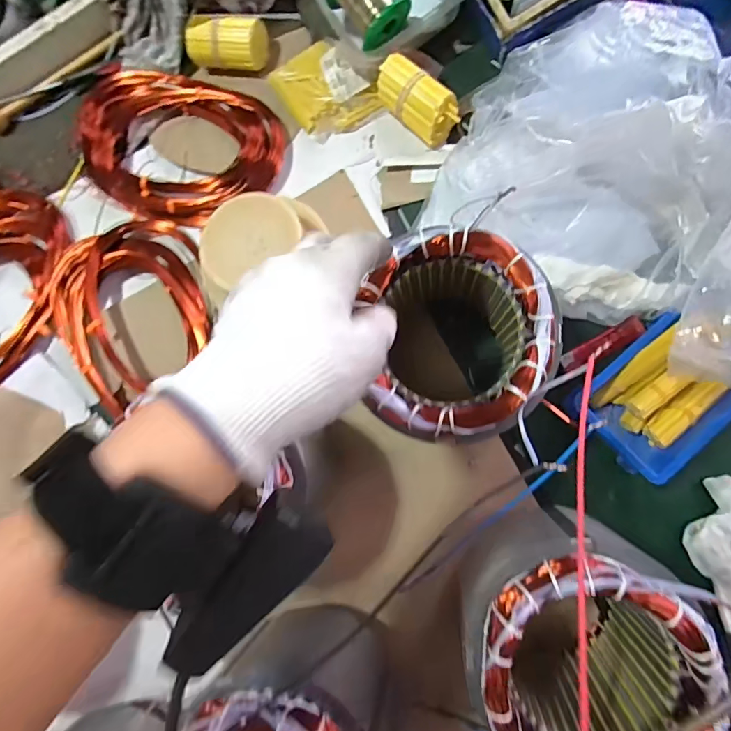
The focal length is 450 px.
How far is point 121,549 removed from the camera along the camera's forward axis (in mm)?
127

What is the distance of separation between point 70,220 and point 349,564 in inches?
19.86

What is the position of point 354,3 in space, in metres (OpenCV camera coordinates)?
(-0.009, -0.339, 0.425)

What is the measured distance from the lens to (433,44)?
1.576ft

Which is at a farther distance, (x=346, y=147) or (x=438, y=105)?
(x=346, y=147)

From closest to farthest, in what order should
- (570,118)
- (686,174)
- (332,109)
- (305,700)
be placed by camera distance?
(305,700), (686,174), (570,118), (332,109)

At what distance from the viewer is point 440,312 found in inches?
17.90

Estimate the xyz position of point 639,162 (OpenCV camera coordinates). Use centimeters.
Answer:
(22.6, -16.7, 36.4)

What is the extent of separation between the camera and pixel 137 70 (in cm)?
51.0

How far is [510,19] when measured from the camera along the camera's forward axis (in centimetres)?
40.2

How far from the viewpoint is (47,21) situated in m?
0.514

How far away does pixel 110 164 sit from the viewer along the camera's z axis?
1.672ft

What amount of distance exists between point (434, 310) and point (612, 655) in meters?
0.332

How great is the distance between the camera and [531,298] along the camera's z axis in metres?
0.284

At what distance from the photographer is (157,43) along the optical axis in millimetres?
516

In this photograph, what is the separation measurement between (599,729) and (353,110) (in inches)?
22.70

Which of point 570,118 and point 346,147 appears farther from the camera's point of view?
point 346,147

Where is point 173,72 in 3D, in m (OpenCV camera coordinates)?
(-0.219, -0.337, 0.526)

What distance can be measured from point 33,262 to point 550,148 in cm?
57.4

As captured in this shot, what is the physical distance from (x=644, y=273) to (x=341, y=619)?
43.3 centimetres

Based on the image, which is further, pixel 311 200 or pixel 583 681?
pixel 311 200

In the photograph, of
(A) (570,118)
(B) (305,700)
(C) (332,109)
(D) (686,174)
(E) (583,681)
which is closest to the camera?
(E) (583,681)

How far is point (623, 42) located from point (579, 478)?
15.29 inches
